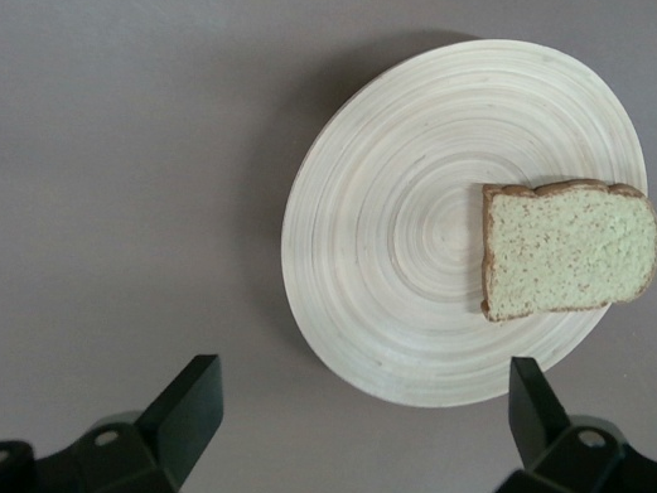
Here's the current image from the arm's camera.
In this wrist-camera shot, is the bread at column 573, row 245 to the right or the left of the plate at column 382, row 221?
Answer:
right
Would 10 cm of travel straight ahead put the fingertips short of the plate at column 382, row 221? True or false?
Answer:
True.
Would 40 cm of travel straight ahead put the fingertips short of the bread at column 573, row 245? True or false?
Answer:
False.
